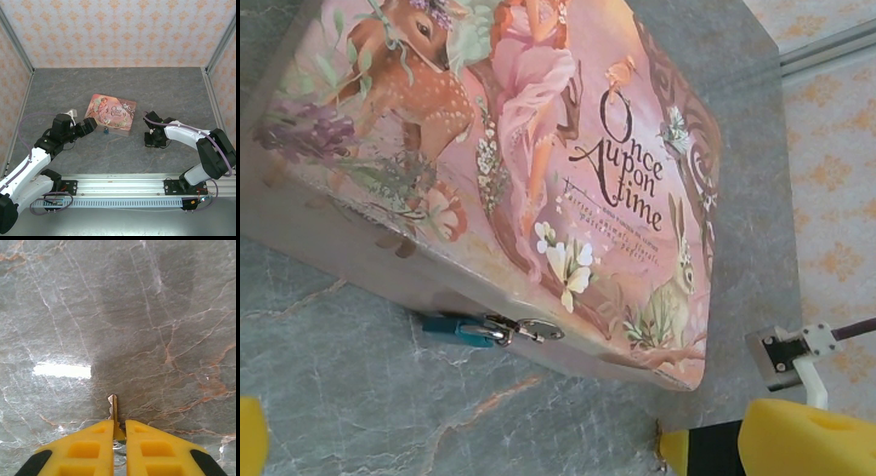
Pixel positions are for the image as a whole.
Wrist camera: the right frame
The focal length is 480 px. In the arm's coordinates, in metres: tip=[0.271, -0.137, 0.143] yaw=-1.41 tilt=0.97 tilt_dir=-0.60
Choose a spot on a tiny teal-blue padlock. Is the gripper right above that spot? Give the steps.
Tiny teal-blue padlock: at (457, 328)
Where the gripper would land: (267, 379)
Gap right in the image: about 0.069 m
Gap up in the image: about 0.019 m
Image right, in the arm's axes = (cos(yaw), sin(yaw)) = (cos(-1.41), sin(-1.41)) = (0.160, -0.987)
Image up, in the arm's axes = (-sin(yaw), cos(yaw)) = (0.987, 0.160)
Move = gap right * image right + gap up * image up = 0.069 * (0.160, -0.987) + 0.019 * (0.987, 0.160) = (0.030, -0.065) m
New position = tip + move = (0.271, -0.137) + (0.030, -0.065) = (0.301, -0.202) m
Length of the move = sqrt(0.030^2 + (-0.065)^2) = 0.072 m
Lined up (within 0.02 m)? 0.072 >= 0.02, so no
